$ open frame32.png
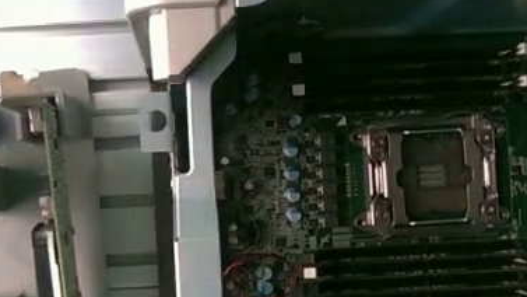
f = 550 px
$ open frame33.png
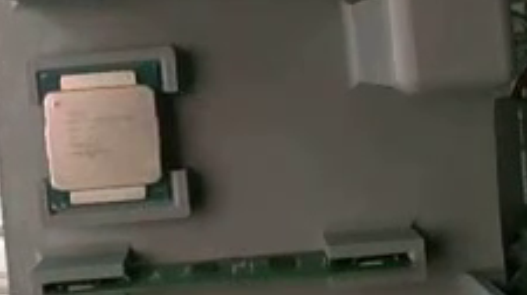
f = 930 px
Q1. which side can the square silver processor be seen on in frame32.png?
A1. Right

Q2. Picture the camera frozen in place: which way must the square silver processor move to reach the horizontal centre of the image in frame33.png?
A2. Right

